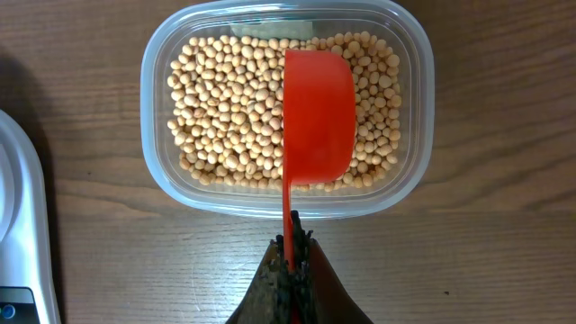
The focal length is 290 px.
Say the depth of point (69, 305). (in centimetres) Number only. 26.3
Say the depth of point (30, 115). (in centimetres) Number only. 25.6
Say the depth of point (19, 288). (in centimetres) Number only. 24.4
Say the depth of point (496, 279). (in centimetres) Number only. 21.8
Say the depth of point (164, 89). (in centimetres) Number only. 17.2
